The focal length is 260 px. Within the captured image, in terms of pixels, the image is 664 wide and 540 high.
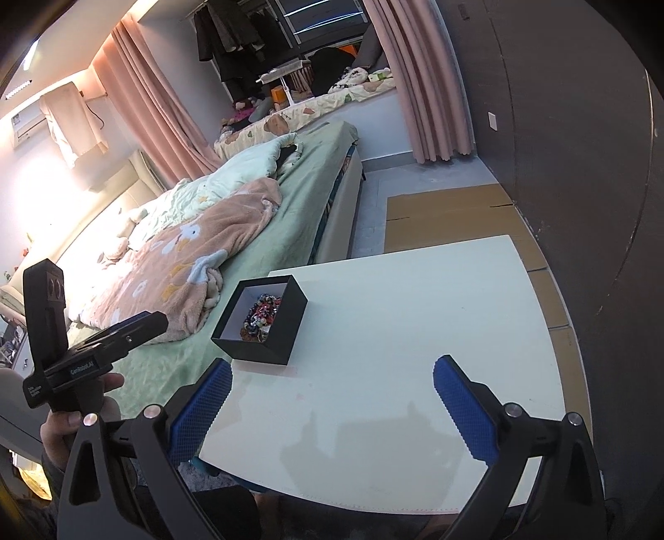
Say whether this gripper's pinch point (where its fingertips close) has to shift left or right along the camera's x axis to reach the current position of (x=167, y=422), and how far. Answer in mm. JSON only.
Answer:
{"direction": "left", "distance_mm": 57}

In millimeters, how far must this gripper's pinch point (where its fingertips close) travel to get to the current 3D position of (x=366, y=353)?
192

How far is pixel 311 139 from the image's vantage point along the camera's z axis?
1260 mm

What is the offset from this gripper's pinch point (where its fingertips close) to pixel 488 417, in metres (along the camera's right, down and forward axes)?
(0.050, 0.007, -0.066)

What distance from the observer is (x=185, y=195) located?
113.6 centimetres

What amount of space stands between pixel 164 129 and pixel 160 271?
1.827m

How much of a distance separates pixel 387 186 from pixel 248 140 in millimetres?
1143

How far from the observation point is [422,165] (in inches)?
62.27

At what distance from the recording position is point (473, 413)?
0.072m

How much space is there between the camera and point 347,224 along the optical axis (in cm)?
108.3

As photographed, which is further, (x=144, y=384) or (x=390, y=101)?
(x=390, y=101)

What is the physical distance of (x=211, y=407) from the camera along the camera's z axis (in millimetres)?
88

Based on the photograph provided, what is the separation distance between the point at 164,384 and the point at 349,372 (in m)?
0.375

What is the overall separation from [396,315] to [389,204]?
46.29 inches

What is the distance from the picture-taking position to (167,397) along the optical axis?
372 mm

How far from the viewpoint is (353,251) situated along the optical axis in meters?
1.199

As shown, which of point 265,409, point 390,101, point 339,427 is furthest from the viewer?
point 390,101

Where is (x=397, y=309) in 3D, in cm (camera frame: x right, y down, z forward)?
(8.8, 3.3, 33.6)

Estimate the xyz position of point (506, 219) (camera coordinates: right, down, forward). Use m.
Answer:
(0.803, -0.302, 0.952)

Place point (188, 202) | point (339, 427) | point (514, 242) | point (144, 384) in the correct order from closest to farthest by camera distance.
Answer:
point (339, 427), point (144, 384), point (514, 242), point (188, 202)

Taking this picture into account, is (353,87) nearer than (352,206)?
No

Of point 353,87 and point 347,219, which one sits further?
point 353,87

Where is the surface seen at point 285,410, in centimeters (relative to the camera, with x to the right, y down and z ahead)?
(-5.9, 15.7, 29.0)

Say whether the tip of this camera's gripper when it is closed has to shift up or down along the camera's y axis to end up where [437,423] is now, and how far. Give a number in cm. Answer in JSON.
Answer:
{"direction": "down", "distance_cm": 10.5}

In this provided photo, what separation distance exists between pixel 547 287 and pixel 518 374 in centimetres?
73.1

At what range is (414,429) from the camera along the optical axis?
22.3 cm

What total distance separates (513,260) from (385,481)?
330 mm
